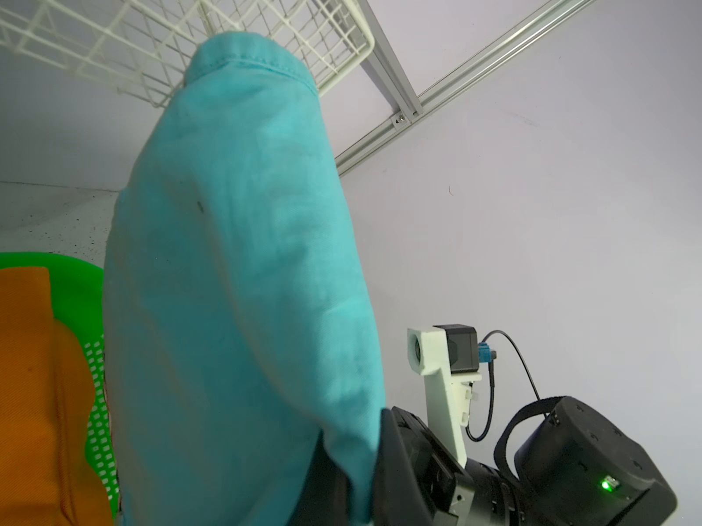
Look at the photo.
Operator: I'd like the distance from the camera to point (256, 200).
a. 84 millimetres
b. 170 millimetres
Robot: a
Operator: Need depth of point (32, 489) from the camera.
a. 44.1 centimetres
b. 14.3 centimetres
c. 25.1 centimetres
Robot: c
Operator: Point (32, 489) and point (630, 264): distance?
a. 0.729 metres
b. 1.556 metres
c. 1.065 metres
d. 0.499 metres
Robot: a
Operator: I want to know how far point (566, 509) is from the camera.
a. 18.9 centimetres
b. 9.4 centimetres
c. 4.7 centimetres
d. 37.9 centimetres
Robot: a
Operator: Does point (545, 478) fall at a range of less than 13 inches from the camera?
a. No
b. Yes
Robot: b
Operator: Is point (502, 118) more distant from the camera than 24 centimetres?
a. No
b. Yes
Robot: b
